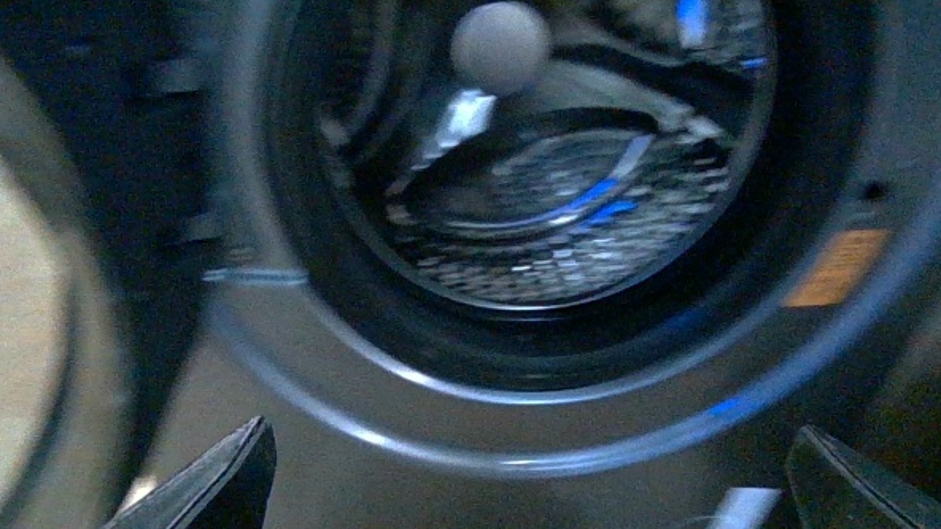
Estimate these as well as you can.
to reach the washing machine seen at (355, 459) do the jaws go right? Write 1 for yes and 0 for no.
0
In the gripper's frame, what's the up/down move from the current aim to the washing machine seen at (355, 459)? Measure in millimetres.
289 down
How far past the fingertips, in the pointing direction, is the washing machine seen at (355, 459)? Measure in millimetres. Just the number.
321
